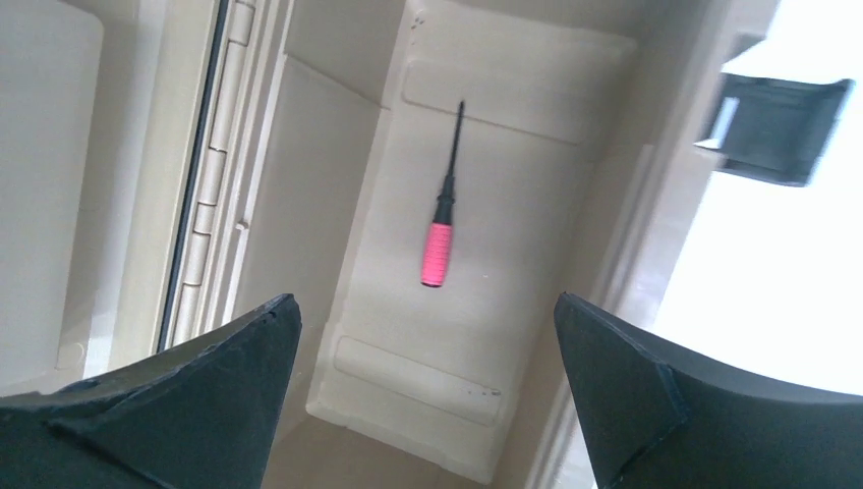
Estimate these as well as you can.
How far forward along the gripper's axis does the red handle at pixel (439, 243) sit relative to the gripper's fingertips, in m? Something like 0.16 m.
